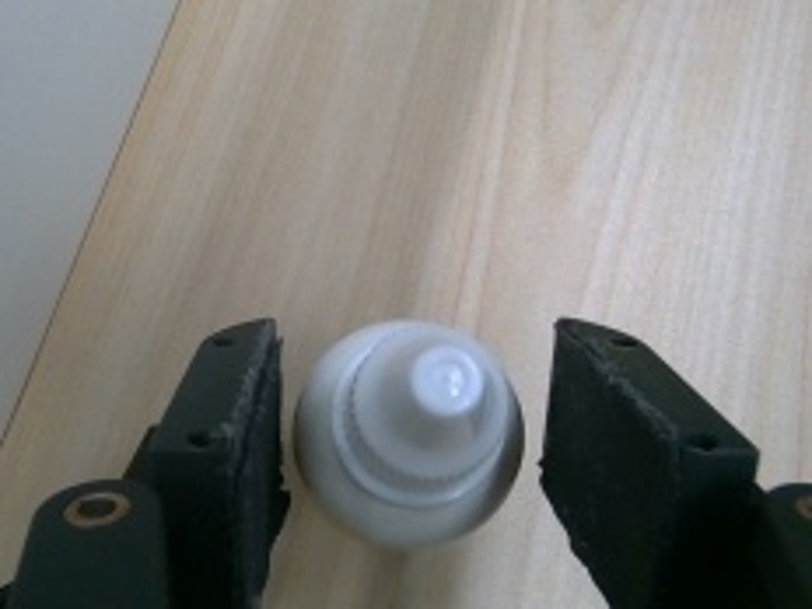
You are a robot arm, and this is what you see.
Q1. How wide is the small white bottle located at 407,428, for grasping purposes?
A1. 2.8 cm

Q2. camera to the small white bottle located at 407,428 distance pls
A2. 8.9 cm

